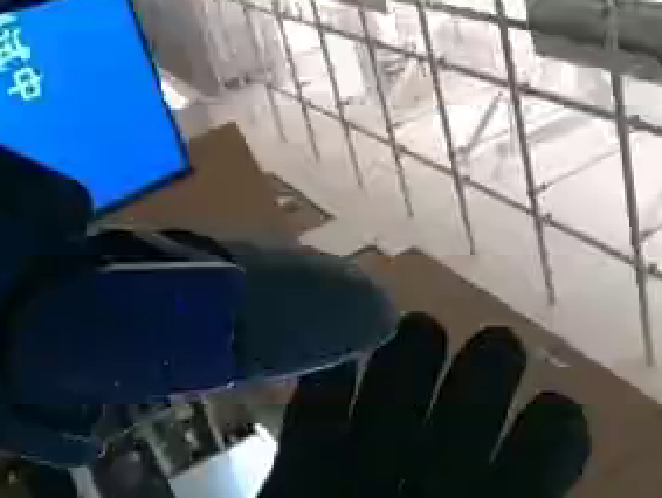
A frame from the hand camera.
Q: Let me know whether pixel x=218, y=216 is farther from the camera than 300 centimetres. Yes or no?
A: yes
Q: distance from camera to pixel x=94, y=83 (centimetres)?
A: roughly 119.4 centimetres
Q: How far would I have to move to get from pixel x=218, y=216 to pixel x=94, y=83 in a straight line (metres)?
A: roughly 2.813 metres
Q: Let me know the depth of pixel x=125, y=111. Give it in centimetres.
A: roughly 122.4 centimetres
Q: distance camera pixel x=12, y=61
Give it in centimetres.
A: roughly 113.4 centimetres
